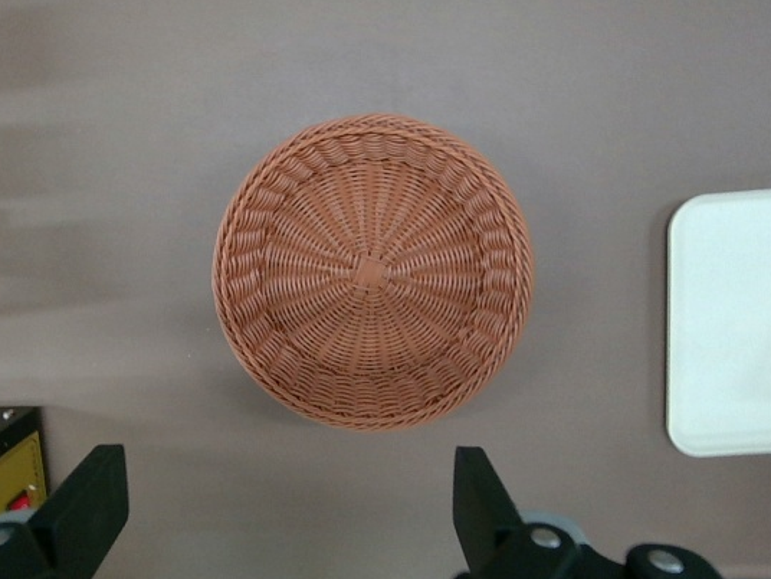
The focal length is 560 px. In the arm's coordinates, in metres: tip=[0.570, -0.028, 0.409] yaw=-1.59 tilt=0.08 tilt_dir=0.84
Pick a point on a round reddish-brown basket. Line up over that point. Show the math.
Round reddish-brown basket: pixel (376, 259)
Going straight down, the gripper lands at: (344, 281)
Error right in the image ≈ 0.032 m
Error up in the image ≈ 0.022 m
Image right, in the arm's axes = (cos(yaw), sin(yaw)) = (cos(-1.59), sin(-1.59)) = (-0.019, -1.000)
Image up, in the arm's axes = (-sin(yaw), cos(yaw)) = (1.000, -0.019)
Move = error right × image right + error up × image up = 0.032 × (-0.019, -1.000) + 0.022 × (1.000, -0.019) = (0.021, -0.032) m
Target = tip + move = (0.570, -0.028) + (0.021, -0.032) = (0.591, -0.060) m
Distance to move = √(0.021² + (-0.032)²) = 0.038 m
Already lined up (within 0.02 m)? 0.038 ≥ 0.02, so no
